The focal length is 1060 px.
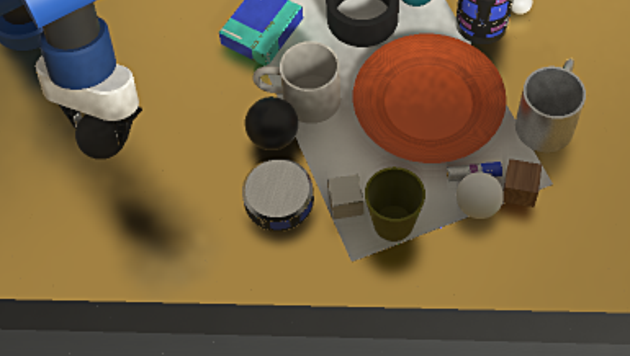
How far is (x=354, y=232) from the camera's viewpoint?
50.00 inches

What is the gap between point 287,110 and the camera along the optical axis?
4.211 ft

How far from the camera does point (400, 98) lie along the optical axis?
1348 millimetres

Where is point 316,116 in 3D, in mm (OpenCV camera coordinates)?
(2, -77, 1328)

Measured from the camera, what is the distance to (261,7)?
139.4 cm

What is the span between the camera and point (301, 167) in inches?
50.30

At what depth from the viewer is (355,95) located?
4.385ft

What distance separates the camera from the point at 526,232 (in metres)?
1.26

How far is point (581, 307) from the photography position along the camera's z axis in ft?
3.99

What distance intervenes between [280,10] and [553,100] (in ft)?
1.22

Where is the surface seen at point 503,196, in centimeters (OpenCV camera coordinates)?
(22.1, 2.2, 124.7)

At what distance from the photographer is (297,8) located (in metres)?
1.39

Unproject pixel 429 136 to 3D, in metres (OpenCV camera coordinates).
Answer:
(0.143, -0.052, 1.321)
